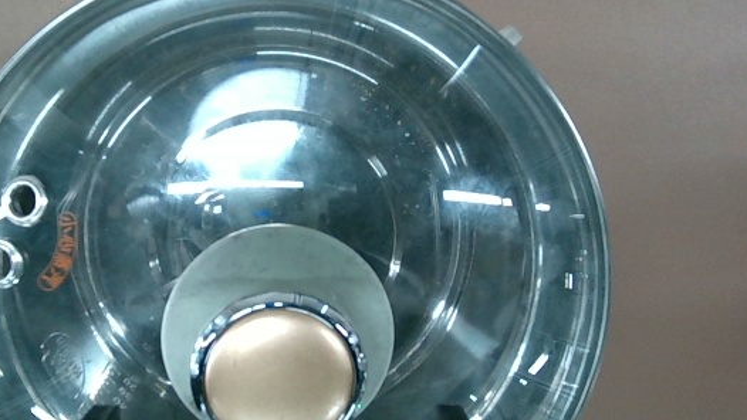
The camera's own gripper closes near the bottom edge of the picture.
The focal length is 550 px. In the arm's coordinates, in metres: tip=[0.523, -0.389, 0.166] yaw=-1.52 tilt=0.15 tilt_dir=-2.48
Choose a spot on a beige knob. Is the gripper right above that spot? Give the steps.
Beige knob: at (281, 368)
Spot straight below the gripper: (278, 418)
Offset right in the picture ≈ 0.001 m
Offset up in the picture ≈ 0.027 m
Picture right, in the arm's axes = (cos(yaw), sin(yaw)) = (cos(-1.52), sin(-1.52)) = (0.051, -0.999)
Picture up, in the arm's axes = (-sin(yaw), cos(yaw)) = (0.999, 0.051)
Move = offset right · picture right + offset up · picture up = 0.001 · (0.051, -0.999) + 0.027 · (0.999, 0.051) = (0.027, 0.000) m
Goal = tip + move = (0.523, -0.389) + (0.027, 0.000) = (0.550, -0.389) m
Length of the move = √(0.027² + 0.000²) = 0.027 m
Lined up (within 0.02 m)? 0.027 ≥ 0.02, so no
